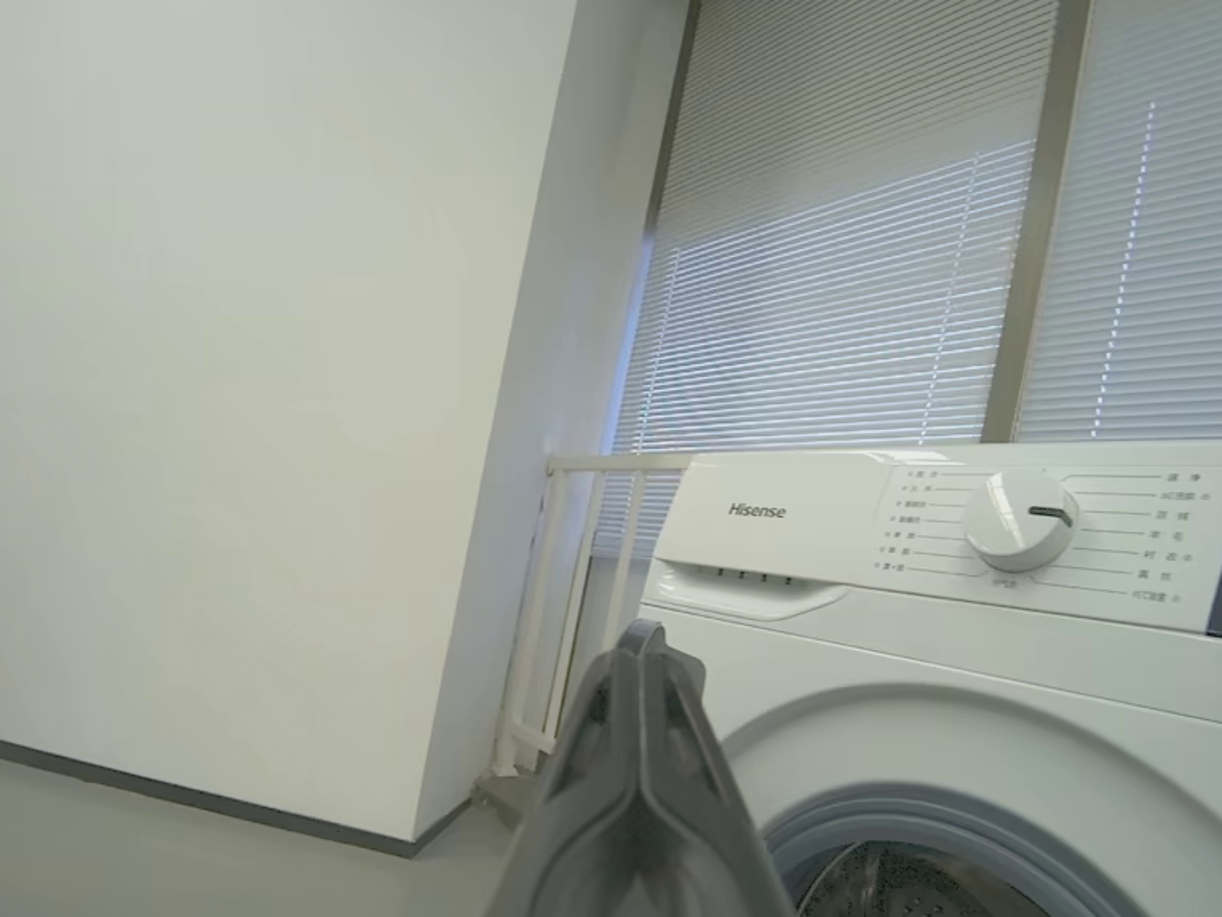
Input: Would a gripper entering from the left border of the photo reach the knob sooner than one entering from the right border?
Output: no
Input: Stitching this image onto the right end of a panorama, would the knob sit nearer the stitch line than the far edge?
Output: no
